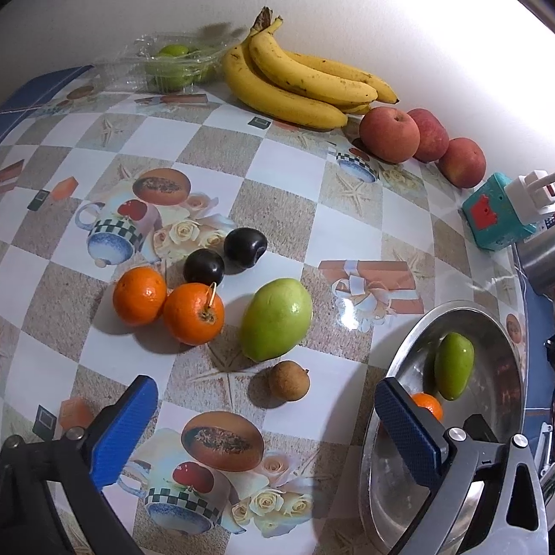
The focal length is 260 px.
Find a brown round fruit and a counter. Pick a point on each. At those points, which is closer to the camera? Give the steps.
Brown round fruit: pixel (287, 379), depth ≈ 14.6 cm
Counter: pixel (281, 213), depth ≈ 20.2 cm
Depths: 14.6 < 20.2
Answer: brown round fruit
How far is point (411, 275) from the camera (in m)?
0.21
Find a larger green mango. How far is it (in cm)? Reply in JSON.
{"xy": [275, 318], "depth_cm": 14.2}
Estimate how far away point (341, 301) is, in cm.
19.0
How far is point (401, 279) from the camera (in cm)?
20.6
